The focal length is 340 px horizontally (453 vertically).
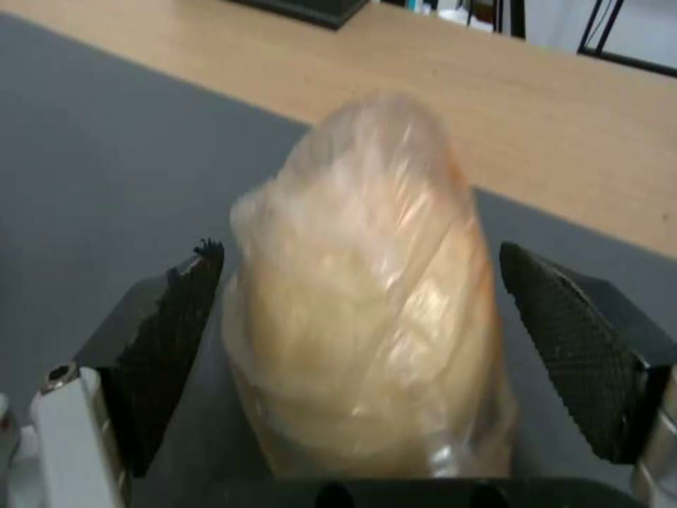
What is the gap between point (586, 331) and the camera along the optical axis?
0.086 m

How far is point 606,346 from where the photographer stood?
0.080 m

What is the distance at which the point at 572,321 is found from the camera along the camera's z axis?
91 mm

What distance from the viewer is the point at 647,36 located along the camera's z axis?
2.068m

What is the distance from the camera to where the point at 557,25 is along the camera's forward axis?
223.8 cm

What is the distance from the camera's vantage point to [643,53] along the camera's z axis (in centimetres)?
211.3

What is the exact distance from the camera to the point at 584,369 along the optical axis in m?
0.087
